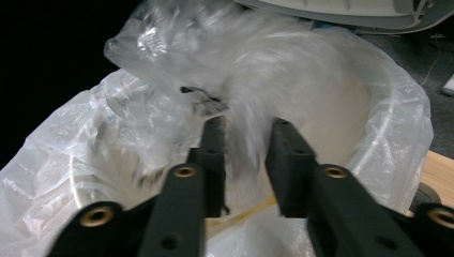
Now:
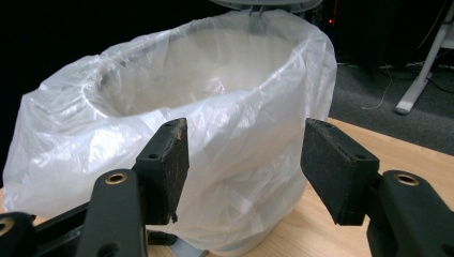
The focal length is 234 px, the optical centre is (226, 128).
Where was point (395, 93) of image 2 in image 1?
[444, 70]
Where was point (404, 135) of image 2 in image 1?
[450, 121]
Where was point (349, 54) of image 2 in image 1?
hidden
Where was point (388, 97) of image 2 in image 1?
[434, 75]
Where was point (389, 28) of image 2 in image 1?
out of view
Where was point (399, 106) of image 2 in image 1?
[448, 86]
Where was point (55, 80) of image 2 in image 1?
[39, 139]
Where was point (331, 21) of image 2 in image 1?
out of view
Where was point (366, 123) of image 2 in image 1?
hidden
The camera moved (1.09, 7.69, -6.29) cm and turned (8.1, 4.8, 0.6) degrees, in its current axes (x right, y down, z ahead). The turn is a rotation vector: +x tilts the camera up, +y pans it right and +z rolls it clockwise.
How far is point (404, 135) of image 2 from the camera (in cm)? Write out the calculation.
Same point in image 1: (450, 121)
Lens distortion: small
Corrected for the turn = (450, 121) rotated by (-8.1, -4.8, -0.6) degrees = (416, 151)
Shift in y = 151 − 135 = 16 px
Pixels from centre = 151 − 128 = 23 px
Depth = (focal length × move down − pixels from centre × move ahead) / shift = (234 × 7.69 − 23 × (-6.29)) / 16 = (1799.46 − (-144.67)) / 16 = 1944.13 / 16 = 121.5 cm
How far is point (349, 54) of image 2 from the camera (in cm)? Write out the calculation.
Same point in image 1: hidden, so can't triangulate
Depth ≈ 172.6 cm
